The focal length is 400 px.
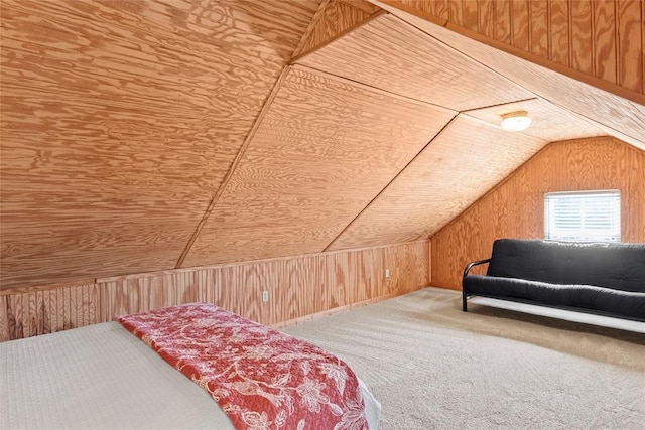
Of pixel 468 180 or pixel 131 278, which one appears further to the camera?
pixel 468 180

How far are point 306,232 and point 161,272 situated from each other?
1300mm

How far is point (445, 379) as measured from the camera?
8.68 ft

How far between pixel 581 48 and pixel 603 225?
158 inches

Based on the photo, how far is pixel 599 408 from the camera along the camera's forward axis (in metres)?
2.23

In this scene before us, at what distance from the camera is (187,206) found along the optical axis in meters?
2.66

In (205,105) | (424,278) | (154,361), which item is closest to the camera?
(154,361)

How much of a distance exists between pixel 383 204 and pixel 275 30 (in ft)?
7.91

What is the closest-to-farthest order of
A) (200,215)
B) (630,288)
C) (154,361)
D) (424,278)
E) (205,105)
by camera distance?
(154,361) < (205,105) < (200,215) < (630,288) < (424,278)

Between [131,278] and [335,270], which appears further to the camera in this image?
[335,270]

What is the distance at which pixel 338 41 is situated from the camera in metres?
1.92

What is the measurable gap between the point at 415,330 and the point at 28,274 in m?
3.06

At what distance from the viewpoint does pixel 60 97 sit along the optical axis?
1682mm

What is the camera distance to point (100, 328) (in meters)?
2.12

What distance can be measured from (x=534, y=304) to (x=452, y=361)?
1315mm

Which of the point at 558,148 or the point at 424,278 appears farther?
the point at 424,278

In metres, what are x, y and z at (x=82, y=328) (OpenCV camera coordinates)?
(-1.30, 0.62, 2.15)

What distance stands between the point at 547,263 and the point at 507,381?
6.22 ft

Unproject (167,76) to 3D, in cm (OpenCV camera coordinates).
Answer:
(-71, -64, 183)

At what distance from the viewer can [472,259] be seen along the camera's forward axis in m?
5.26

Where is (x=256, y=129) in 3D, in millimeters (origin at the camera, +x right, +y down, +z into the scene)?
(-387, -502, 2330)

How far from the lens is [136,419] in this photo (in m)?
1.16

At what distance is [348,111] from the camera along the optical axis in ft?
8.50
